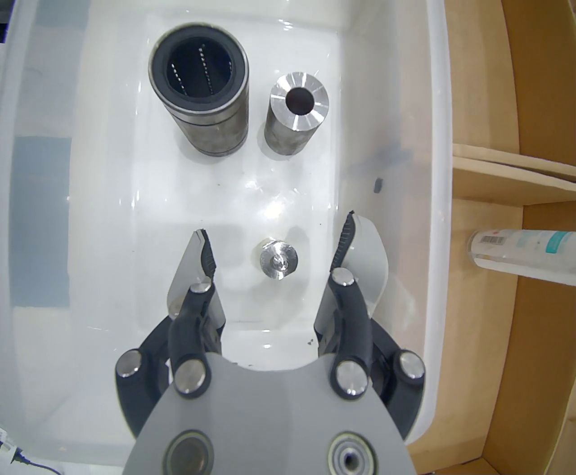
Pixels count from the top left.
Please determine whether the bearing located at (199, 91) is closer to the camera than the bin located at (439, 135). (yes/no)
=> No
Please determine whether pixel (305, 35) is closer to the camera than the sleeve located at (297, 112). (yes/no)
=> No
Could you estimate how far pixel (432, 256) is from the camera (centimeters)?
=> 9.9 cm
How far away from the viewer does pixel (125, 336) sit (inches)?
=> 6.9 in
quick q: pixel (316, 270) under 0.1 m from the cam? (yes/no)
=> No
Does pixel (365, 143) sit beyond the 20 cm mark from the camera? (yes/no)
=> No
